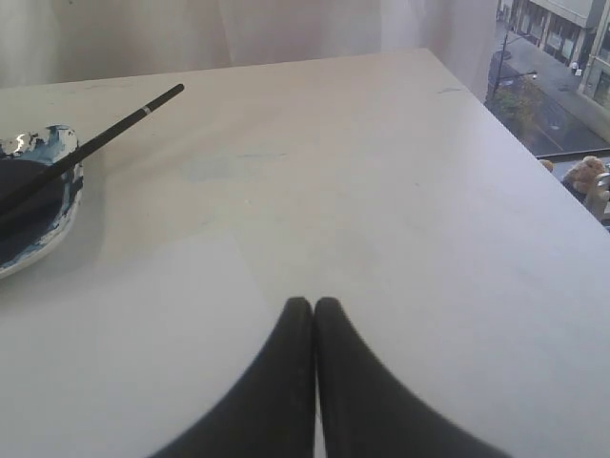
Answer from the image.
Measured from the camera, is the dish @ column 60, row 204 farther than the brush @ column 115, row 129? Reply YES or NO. NO
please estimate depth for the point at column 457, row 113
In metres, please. around 0.536m
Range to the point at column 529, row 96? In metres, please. around 2.313m
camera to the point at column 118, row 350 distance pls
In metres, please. around 0.296m
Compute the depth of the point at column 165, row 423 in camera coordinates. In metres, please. around 0.256m
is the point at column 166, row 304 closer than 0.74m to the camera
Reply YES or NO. YES
